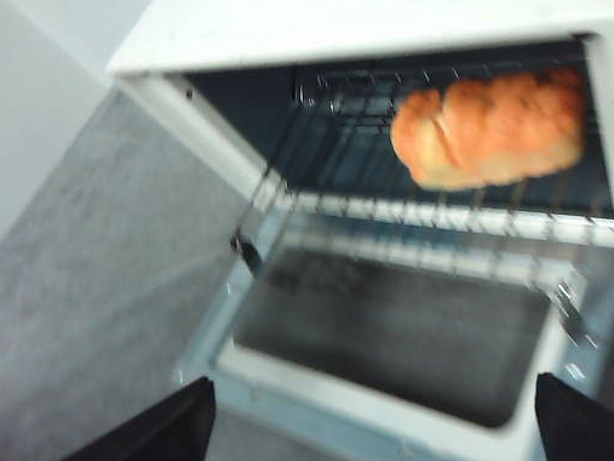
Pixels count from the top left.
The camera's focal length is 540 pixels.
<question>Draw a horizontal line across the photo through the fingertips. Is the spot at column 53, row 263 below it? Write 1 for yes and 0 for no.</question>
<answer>0</answer>
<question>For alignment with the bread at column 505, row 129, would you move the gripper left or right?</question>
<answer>right</answer>
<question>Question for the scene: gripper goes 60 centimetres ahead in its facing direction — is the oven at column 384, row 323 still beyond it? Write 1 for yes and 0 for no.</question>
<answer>0</answer>
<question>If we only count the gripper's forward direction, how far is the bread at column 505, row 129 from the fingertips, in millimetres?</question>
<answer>182</answer>
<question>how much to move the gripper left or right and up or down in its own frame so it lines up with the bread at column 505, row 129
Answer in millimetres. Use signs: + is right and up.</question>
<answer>[67, 34]</answer>
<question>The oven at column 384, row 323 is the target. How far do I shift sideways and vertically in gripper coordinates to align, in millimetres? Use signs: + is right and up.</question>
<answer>[7, -116]</answer>
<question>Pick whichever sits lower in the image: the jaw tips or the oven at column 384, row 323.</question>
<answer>the jaw tips</answer>
